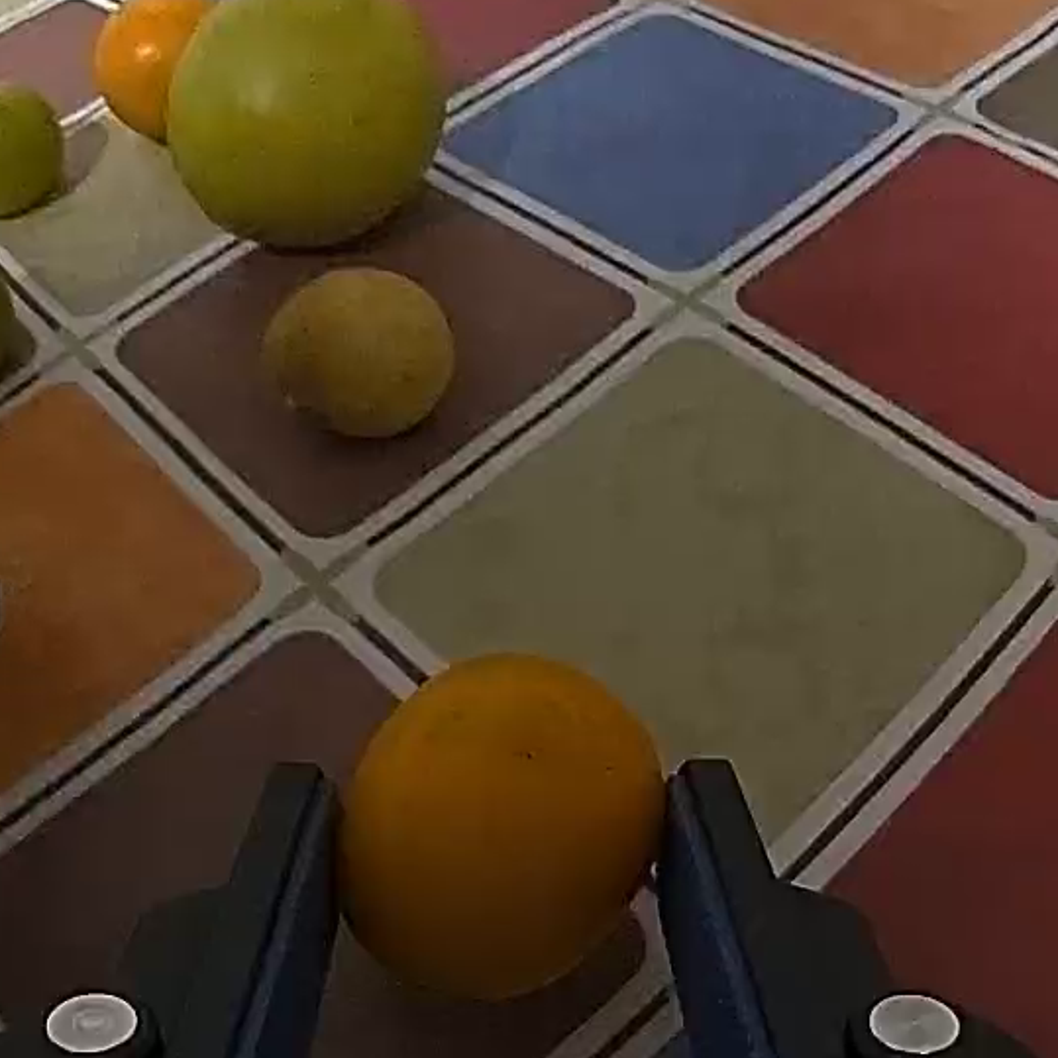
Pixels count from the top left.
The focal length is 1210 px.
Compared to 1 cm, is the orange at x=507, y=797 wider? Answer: Yes
